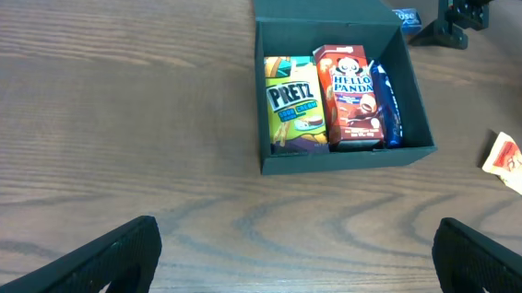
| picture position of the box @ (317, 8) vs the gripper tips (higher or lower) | higher |
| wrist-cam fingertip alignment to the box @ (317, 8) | right by 3.2 cm, up by 3.8 cm |
